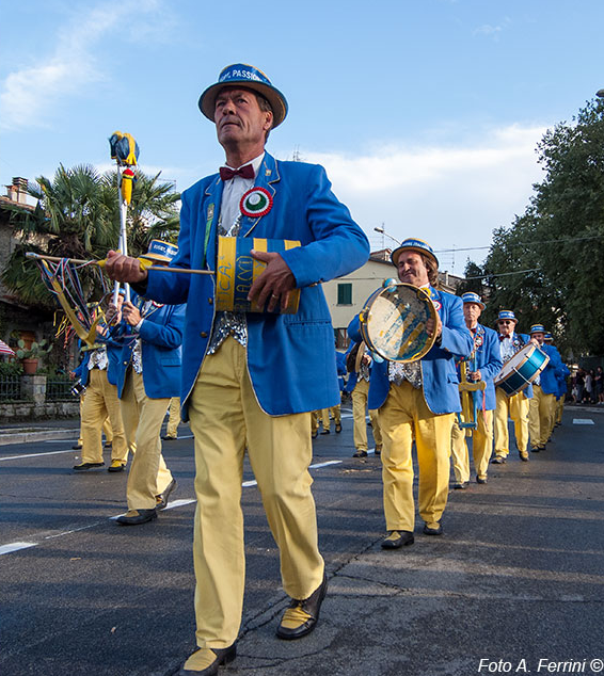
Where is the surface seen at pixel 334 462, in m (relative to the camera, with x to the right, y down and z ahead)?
(0.48, 1.82, 11.01)

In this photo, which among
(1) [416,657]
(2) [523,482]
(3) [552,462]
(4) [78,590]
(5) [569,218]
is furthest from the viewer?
(5) [569,218]

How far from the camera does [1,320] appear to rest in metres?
25.6

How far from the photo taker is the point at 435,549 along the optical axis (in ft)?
16.7

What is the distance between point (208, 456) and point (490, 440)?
664cm

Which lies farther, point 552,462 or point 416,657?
point 552,462

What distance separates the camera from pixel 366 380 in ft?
44.9

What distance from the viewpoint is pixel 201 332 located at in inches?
129

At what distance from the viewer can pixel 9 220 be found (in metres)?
20.0

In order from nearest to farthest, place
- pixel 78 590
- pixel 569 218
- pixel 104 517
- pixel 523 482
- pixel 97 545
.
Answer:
pixel 78 590 → pixel 97 545 → pixel 104 517 → pixel 523 482 → pixel 569 218

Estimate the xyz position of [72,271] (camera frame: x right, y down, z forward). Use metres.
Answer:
(-0.89, -0.26, 2.91)

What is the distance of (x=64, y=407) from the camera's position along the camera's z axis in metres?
20.1

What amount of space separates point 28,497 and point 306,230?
510 centimetres

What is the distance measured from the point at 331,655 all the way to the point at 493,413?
26.9 ft

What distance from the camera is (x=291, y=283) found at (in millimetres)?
2942

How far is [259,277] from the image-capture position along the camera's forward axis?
9.61 feet

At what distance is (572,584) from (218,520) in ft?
7.04

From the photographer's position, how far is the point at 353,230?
130 inches

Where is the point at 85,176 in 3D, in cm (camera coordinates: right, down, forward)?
(-565, -423, 1962)

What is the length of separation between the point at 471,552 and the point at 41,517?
350 cm

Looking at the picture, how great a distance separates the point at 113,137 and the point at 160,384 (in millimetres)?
3093

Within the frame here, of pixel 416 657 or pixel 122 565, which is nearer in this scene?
pixel 416 657
